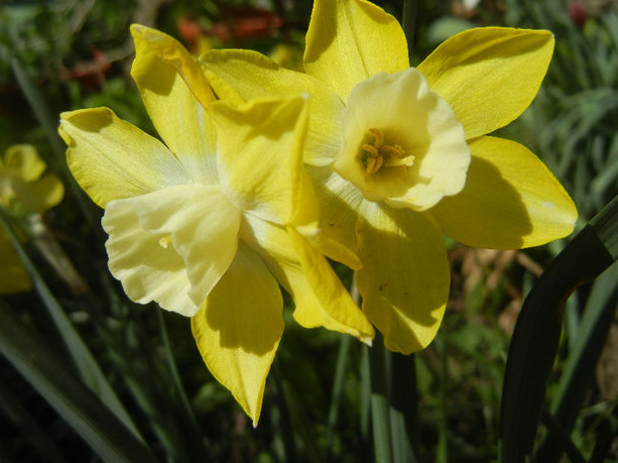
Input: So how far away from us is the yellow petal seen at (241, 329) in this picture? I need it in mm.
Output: 160 millimeters.
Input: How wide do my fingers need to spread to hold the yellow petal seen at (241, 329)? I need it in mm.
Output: 17 millimeters.
